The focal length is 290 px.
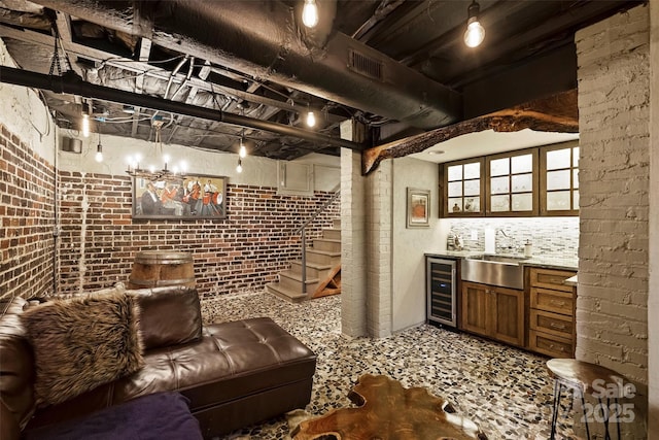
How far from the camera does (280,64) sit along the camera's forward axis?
1.50 meters

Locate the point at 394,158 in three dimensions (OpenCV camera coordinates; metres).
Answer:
(0.72, -0.68, 3.18)

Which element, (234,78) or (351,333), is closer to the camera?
(234,78)

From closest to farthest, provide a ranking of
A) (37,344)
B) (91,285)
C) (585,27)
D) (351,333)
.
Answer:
1. (37,344)
2. (585,27)
3. (351,333)
4. (91,285)

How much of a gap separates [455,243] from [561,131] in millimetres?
2126

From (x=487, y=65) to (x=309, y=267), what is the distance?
3.70m

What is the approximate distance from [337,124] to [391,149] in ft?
2.96

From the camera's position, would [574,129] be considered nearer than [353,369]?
Yes

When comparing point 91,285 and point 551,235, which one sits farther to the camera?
point 91,285

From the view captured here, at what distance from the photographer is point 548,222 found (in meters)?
3.28

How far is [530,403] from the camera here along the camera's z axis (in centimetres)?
206

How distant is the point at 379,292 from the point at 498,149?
2144 millimetres

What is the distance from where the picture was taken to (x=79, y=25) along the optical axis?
6.03 feet

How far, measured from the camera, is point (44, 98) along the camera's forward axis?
2.91 m

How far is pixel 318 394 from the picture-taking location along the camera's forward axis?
2.17 metres

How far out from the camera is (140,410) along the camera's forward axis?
1.27 m

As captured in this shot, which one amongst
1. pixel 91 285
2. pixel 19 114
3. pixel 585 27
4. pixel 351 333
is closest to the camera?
pixel 585 27

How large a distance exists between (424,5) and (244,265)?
14.7 feet

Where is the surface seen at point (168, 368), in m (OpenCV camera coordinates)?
(-0.94, 0.86, 1.67)

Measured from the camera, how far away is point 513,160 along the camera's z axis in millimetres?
3367

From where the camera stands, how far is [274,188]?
210 inches

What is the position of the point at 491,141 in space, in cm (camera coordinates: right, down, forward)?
(170, -82, 301)

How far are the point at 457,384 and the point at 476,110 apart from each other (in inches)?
89.4
